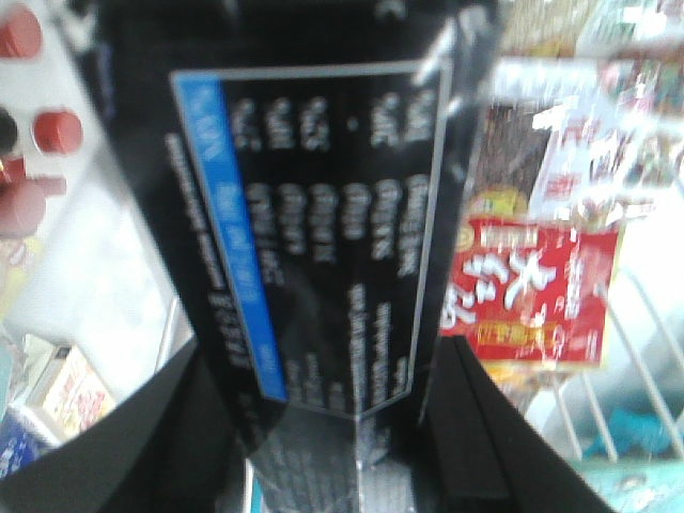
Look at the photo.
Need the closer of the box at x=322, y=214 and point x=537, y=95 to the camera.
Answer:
box at x=322, y=214
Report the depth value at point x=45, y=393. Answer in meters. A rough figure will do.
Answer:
0.62
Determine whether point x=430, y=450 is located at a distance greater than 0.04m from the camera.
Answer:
yes
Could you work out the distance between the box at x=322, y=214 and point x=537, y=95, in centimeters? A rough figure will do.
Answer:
33
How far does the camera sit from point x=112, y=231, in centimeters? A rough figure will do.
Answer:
53
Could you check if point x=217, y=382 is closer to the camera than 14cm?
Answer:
yes
